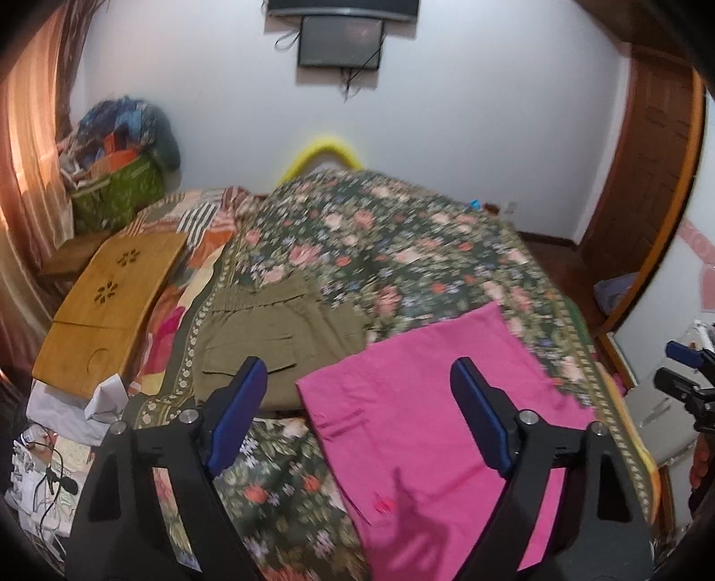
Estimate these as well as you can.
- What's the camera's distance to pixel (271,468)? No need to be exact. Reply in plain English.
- About 215 mm.
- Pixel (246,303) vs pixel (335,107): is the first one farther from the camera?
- nope
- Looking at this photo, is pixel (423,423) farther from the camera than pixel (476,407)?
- yep
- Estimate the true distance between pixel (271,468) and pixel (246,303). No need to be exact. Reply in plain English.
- About 230 mm.
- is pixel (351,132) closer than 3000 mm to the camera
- yep
